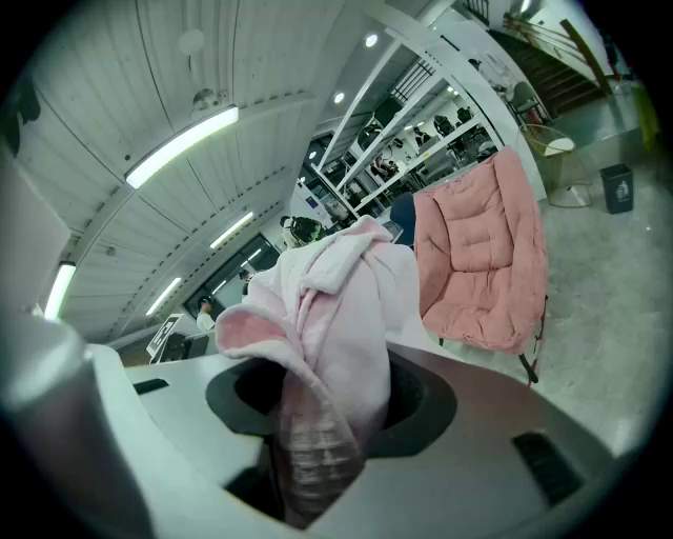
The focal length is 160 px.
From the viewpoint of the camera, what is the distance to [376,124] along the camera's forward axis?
1.376 m

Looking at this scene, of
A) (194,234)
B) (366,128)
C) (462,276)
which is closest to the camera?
(462,276)

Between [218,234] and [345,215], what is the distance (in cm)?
402.2

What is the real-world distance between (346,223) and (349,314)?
5606 mm

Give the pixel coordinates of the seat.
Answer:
(484, 264)

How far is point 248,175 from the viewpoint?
2531 mm

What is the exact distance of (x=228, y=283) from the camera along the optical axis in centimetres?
409.0

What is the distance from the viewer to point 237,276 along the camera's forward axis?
4.175 m

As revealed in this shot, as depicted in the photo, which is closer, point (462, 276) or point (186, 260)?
point (462, 276)

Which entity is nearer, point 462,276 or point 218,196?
point 462,276

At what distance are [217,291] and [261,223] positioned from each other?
7.865ft

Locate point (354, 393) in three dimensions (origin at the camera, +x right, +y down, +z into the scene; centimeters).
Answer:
(1.0, 6.0, 6.2)

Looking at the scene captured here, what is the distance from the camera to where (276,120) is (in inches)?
71.04

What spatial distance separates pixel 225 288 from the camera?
13.280 ft

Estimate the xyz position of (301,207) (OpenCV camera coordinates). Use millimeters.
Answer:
(-1118, -1922, 5151)

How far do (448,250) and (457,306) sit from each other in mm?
341

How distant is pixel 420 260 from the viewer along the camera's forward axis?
31.31 inches

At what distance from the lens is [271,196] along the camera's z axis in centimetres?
402.9
